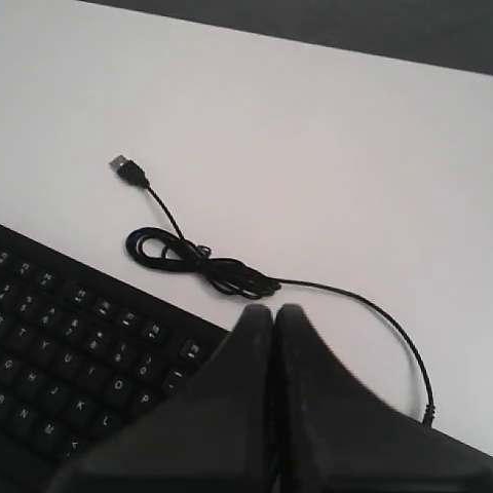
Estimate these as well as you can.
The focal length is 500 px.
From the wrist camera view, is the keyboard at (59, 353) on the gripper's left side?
yes
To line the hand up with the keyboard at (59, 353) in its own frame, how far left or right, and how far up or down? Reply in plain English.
The sideways and vertical offset from the gripper's axis to the keyboard at (59, 353) is 12.7 centimetres left and 10.9 centimetres down.
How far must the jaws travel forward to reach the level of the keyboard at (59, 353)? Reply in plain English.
Ignoring sideways offset, the keyboard at (59, 353) is ahead of the fingertips along the gripper's pointing direction by 16.5 centimetres.
